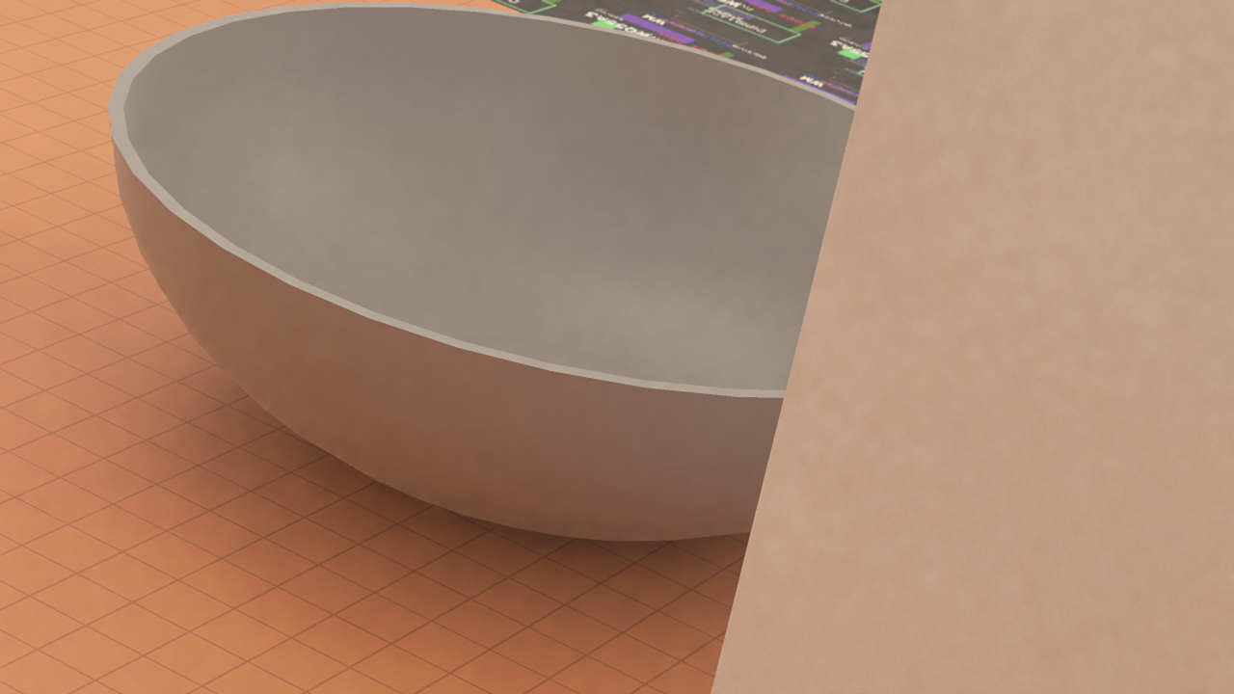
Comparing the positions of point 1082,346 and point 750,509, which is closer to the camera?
point 1082,346

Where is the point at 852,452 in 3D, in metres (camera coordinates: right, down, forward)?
(0.031, 0.014, 0.439)

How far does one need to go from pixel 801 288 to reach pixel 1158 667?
0.32 m

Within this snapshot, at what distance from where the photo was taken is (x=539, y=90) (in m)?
0.74

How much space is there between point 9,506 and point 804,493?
207 millimetres

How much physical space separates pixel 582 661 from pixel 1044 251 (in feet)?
0.68

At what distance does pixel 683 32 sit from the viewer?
3891mm

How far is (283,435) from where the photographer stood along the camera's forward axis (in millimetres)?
652

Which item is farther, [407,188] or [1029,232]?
[407,188]

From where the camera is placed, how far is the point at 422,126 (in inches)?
28.67

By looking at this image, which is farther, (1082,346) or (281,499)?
(281,499)

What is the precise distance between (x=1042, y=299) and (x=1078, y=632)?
0.04 metres

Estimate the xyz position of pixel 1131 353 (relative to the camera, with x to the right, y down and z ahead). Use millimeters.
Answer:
(61, 1, 400)

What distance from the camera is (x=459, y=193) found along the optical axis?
2.389 ft

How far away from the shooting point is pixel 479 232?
2.383 ft

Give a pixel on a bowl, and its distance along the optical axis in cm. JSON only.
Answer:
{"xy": [492, 244], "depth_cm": 72.6}

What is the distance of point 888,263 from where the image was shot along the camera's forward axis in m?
0.43

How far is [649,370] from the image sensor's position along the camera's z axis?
70.5 centimetres
